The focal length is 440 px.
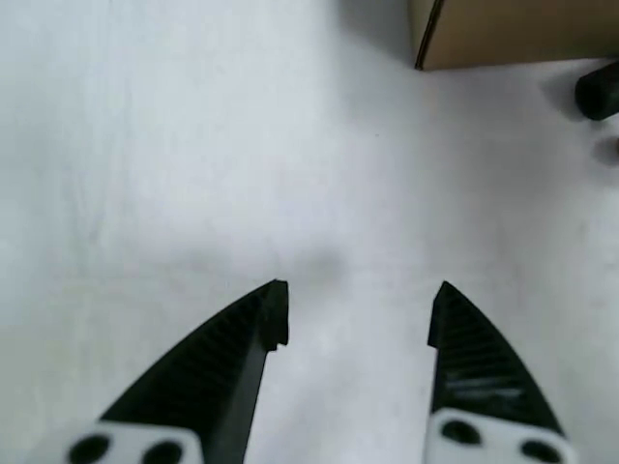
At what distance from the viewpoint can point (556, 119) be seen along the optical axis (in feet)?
0.58

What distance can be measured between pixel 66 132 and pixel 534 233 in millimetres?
197

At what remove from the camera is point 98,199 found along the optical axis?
181 mm

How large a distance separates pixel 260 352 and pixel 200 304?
6.4 centimetres

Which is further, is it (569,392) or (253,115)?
(253,115)

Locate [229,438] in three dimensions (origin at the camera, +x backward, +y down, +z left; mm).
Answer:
(-85, 40, 15)

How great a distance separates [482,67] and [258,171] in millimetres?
103

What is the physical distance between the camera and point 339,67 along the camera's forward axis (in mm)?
187

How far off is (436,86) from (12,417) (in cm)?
21.3

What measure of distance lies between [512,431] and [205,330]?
7.0 centimetres

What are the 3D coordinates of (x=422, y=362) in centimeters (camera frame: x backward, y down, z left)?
(-16.1, 4.8, -4.1)

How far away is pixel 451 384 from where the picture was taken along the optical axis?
0.287 feet

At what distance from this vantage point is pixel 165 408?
0.08 metres

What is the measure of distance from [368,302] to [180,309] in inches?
2.88

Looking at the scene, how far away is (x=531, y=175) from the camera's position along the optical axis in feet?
0.57

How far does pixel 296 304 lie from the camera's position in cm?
16.8

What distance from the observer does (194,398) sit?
8.7 centimetres

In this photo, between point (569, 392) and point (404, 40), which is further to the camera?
point (404, 40)

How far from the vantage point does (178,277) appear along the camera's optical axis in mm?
173

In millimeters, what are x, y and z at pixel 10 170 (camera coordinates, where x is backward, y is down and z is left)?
(-187, -26, 128)
